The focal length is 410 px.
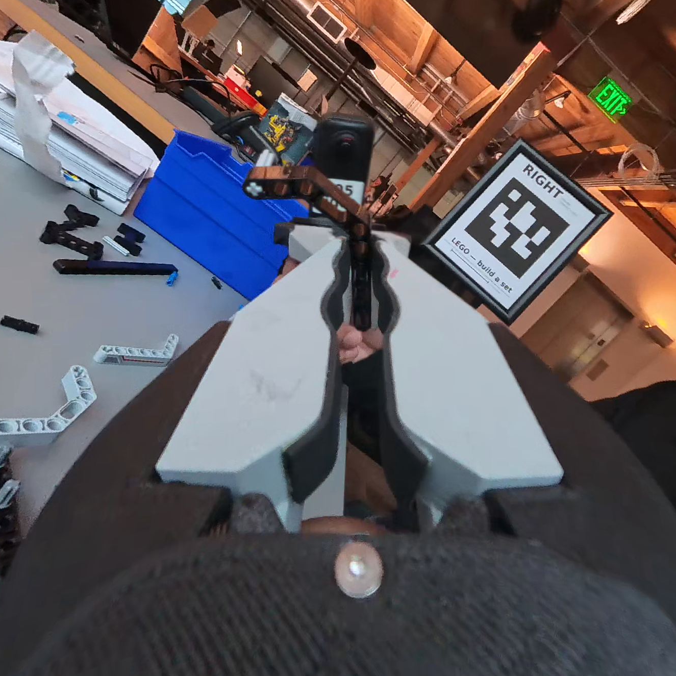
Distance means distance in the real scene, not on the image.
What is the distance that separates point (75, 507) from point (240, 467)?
0.023 m

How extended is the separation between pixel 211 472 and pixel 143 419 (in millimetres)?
18

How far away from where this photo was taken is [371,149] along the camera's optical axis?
0.300 metres

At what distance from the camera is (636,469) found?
66 millimetres

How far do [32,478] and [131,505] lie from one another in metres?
0.153

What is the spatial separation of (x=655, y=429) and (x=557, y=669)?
401mm

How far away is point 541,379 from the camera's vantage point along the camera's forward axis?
0.263 feet

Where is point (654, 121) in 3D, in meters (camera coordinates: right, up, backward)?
(2.925, 2.008, -3.371)

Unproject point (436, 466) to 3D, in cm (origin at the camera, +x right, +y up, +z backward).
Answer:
(1.6, -2.0, -7.0)

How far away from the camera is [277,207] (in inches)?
24.04

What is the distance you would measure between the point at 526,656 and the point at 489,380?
4.3 centimetres

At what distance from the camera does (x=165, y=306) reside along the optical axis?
34.7 cm

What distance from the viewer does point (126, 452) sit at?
73 mm

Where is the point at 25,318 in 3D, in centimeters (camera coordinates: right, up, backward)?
(-17.3, 1.4, -24.1)

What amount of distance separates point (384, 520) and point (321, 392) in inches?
11.83

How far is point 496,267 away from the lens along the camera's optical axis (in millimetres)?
811

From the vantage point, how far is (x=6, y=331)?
225mm

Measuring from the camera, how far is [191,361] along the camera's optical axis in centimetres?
8.7
